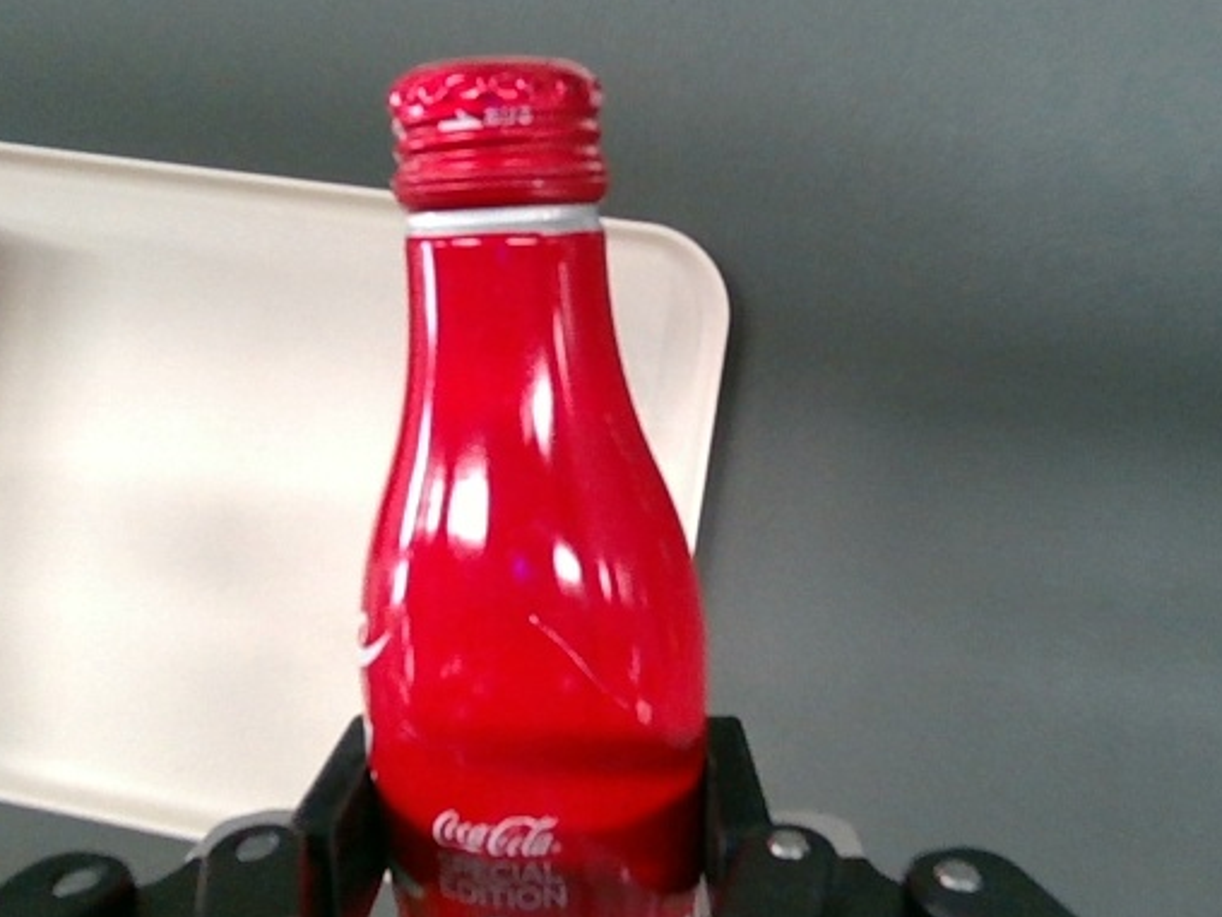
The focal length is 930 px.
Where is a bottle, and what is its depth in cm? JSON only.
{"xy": [530, 653], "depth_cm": 11.0}
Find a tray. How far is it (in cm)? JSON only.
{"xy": [162, 383], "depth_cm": 38.4}
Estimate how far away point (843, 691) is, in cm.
35.9
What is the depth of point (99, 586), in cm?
38.8
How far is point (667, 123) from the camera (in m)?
0.36
